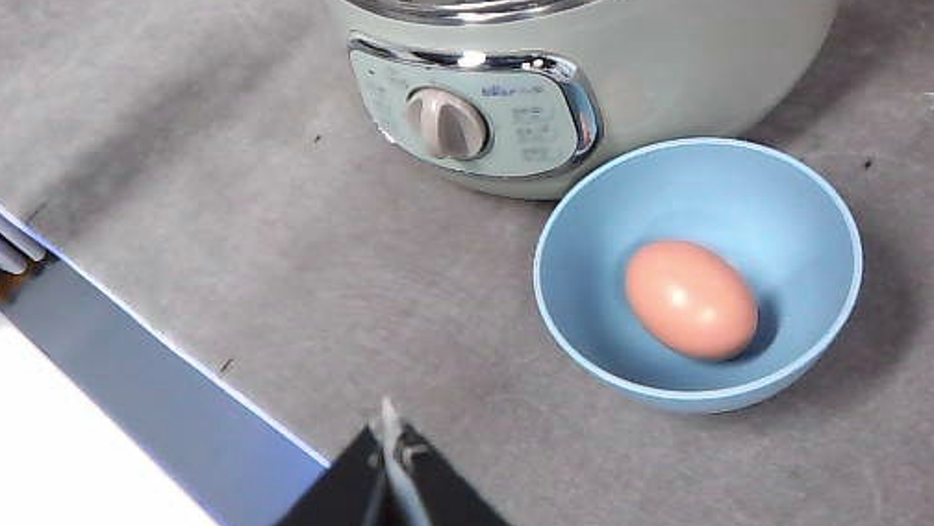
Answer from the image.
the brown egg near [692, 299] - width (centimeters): 4.1
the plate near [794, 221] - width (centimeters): 11.9
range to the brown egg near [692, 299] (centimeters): 33.4
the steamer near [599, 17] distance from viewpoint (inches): 12.3
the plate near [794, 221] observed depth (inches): 13.5
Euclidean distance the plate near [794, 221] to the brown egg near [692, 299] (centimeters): 5.6
